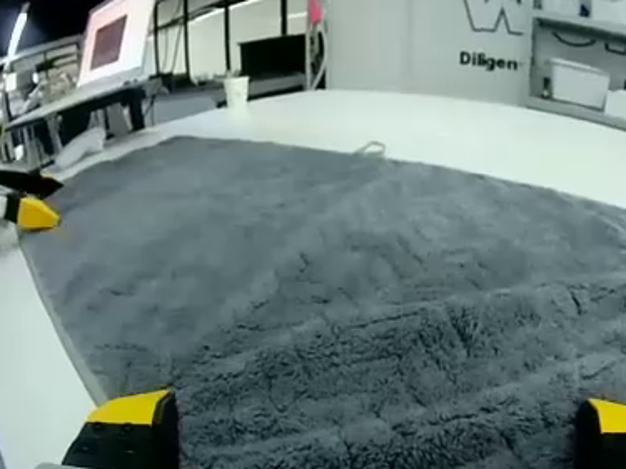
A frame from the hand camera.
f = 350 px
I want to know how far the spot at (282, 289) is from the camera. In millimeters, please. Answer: 180 mm
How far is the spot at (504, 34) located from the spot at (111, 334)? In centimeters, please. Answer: 286.9 cm
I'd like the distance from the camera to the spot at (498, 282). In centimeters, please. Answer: 16.6 cm
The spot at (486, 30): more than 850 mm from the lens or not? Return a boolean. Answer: True
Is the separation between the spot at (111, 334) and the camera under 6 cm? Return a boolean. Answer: False
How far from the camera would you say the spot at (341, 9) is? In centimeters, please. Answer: 259.5 cm
